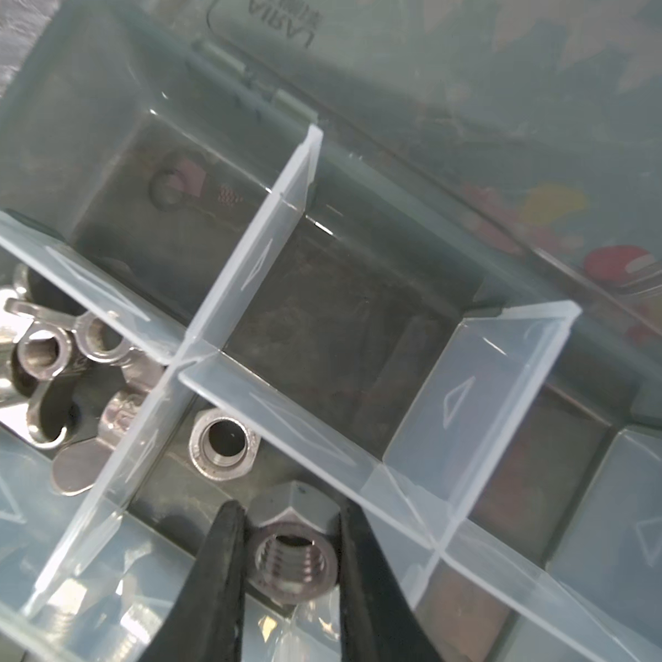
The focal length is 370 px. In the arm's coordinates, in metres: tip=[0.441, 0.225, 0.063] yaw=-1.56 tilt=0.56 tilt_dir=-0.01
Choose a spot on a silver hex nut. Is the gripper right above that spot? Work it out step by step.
Silver hex nut: at (295, 559)
Where the gripper would land: (288, 528)
Offset right in the image ≈ 0.001 m
Offset up in the image ≈ -0.004 m
Image right, in the arm's axes = (cos(yaw), sin(yaw)) = (cos(-1.56), sin(-1.56)) = (0.011, -1.000)
Image up, in the arm's axes = (-sin(yaw), cos(yaw)) = (1.000, 0.011)
Move = offset right · image right + offset up · image up = 0.001 · (0.011, -1.000) + (-0.004) · (1.000, 0.011) = (-0.004, -0.001) m
Target = tip + move = (0.441, 0.225) + (-0.004, -0.001) = (0.437, 0.224) m
Length of the move = √((-0.004)² + (-0.001)²) = 0.004 m
Lined up (within 0.02 m)? 0.004 < 0.02, so yes
